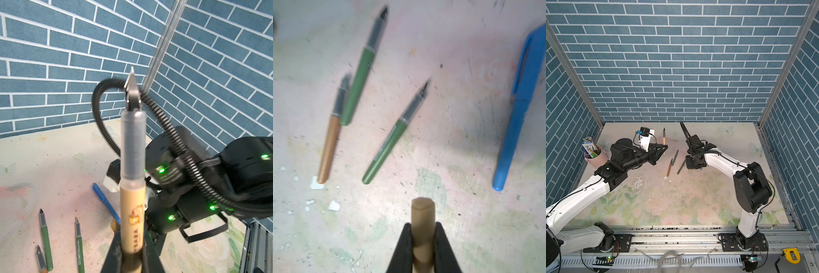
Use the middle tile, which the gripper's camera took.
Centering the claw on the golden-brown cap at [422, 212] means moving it 0.1 cm right and 1.9 cm up.
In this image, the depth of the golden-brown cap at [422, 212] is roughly 8.3 cm.
